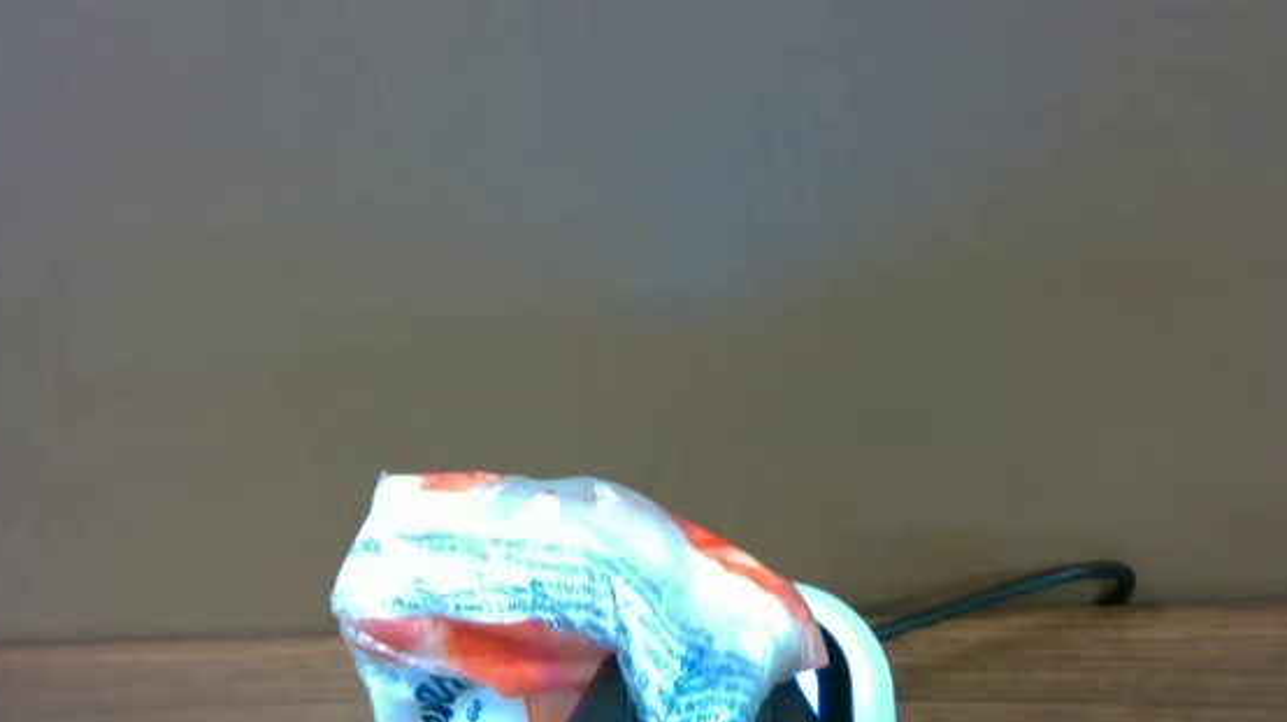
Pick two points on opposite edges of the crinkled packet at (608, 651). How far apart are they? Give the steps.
Physical size ≈ 6.4 cm
Edges: (354, 654), (823, 650)
Size in pixels = √((823 − 354)² + (654 − 650)²) = 469 px
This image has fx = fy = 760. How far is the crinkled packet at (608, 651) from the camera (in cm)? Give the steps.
Distance from the camera = focal length × physical size / size in pixels = 760 × 6.4 / 469 = 10.4 cm
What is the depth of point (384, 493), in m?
0.112
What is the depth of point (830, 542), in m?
0.248
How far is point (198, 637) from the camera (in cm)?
32.3
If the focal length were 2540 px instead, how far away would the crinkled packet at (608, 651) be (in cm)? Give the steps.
Distance from the camera = focal length × physical size / size in pixels = 2540 × 6.4 / 469 = 34.7 cm
